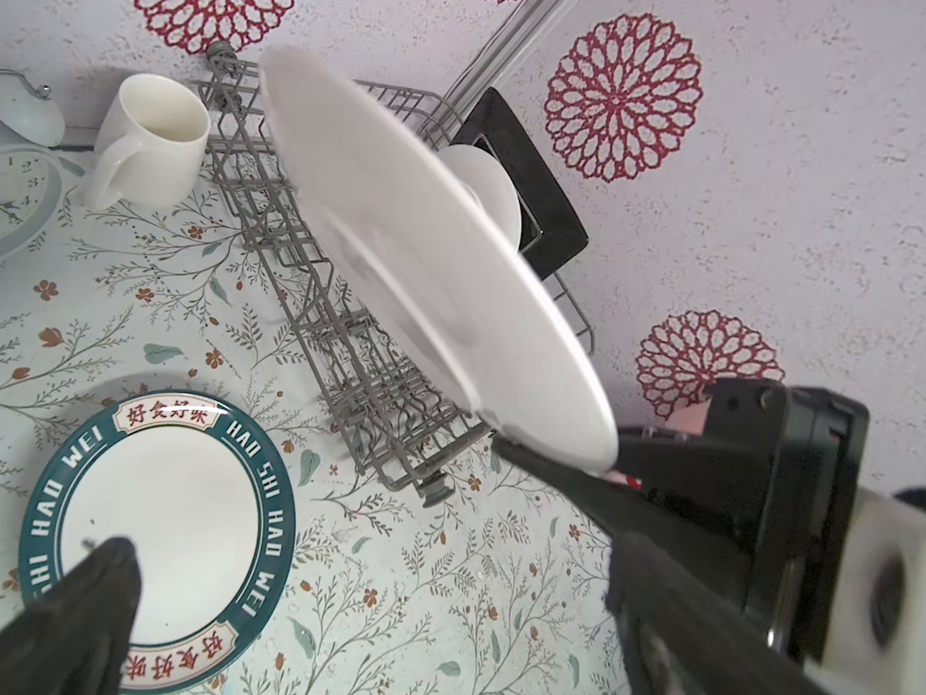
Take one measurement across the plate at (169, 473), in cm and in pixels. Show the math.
True span ≈ 17.7 cm
Edge pixels: (65, 441), (263, 627)
Span in pixels = √((263 − 65)² + (627 − 441)²) = 272 px
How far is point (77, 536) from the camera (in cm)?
31.3
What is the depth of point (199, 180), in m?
0.524
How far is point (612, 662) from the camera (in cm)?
53.5
